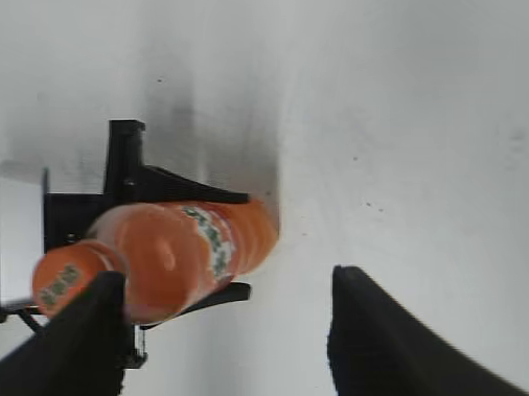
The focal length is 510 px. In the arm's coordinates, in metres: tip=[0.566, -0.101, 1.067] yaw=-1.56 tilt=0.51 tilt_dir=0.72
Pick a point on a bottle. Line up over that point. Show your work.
Bottle: at (180, 253)
Where the gripper would land: (350, 216)
Offset right in the picture: about -0.059 m
Offset up in the picture: about -0.004 m
Picture right, in the arm's axes = (cos(yaw), sin(yaw)) = (cos(-1.56), sin(-1.56)) = (0.011, -1.000)
Picture up, in the arm's axes = (-sin(yaw), cos(yaw)) = (1.000, 0.011)
Move = offset right * picture right + offset up * picture up = -0.059 * (0.011, -1.000) + (-0.004) * (1.000, 0.011) = (-0.005, 0.059) m
New position = tip + move = (0.566, -0.101) + (-0.005, 0.059) = (0.561, -0.042) m
Length of the move = sqrt((-0.005)^2 + 0.059^2) = 0.059 m
Lined up already (within 0.02 m)? 0.059 >= 0.02, so no
